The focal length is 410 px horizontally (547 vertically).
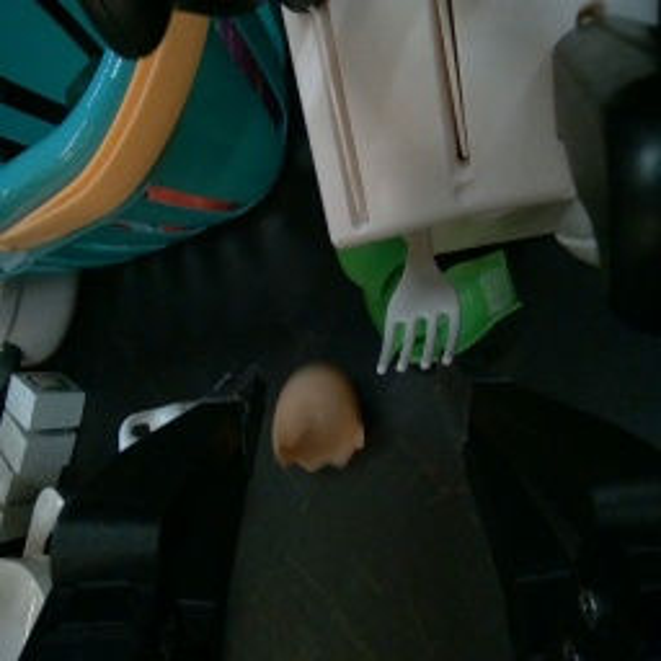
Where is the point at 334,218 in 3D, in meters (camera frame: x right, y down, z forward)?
(0.001, -0.024, 0.119)

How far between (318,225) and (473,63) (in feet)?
0.534

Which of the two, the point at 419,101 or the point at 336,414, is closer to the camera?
the point at 419,101

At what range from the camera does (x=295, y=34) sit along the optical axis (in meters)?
0.110

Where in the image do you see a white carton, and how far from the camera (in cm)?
[437, 117], 10.4 cm

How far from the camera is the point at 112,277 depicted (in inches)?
13.50

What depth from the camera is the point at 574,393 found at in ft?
0.623

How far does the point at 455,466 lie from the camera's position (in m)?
0.209

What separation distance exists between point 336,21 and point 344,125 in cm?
1.9

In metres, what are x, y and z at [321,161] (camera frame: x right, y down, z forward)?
(-0.003, -0.036, 0.117)

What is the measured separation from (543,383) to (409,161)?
0.430ft

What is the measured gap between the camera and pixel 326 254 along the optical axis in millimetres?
253

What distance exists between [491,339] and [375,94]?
0.435ft

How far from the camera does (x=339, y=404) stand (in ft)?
0.719

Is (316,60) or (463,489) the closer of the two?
(316,60)

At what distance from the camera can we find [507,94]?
0.327 feet

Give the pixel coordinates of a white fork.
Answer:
(422, 303)

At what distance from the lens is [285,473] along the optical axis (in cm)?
25.4
